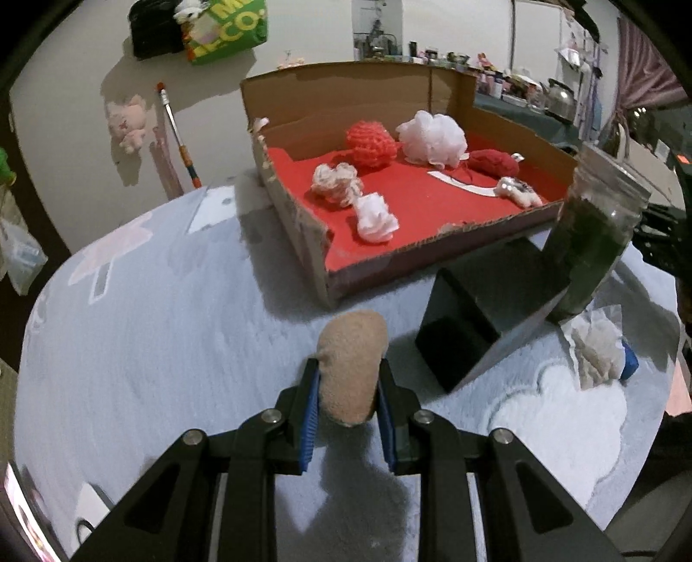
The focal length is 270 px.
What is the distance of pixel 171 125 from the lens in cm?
72.9

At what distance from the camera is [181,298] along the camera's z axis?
182mm

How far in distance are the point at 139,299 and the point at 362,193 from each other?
0.24 metres

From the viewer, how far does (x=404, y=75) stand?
278mm

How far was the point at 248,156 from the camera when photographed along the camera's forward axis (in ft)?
3.59

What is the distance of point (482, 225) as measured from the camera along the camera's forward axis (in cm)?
15.8

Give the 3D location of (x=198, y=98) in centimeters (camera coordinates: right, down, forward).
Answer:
(-63.8, -87.1, 76.0)

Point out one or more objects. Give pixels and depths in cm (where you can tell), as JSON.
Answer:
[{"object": "black box", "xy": [484, 320], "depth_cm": 9.0}, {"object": "red knit ball", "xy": [371, 141], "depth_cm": 25.9}, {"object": "white mesh pouf", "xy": [432, 137]}, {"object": "cardboard box", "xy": [302, 225], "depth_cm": 13.3}]

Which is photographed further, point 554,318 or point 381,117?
point 381,117

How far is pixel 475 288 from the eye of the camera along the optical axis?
0.322ft

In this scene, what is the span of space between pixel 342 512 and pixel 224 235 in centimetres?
23.7

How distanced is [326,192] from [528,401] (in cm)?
22.1

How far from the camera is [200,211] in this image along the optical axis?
0.26 m

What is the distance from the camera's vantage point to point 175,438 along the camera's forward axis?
0.12m

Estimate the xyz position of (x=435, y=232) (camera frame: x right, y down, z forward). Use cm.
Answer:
(7.5, -5.7, 21.0)

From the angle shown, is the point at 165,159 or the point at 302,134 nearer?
the point at 302,134

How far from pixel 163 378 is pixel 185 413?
0.106 ft

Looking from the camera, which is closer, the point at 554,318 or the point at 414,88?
the point at 554,318
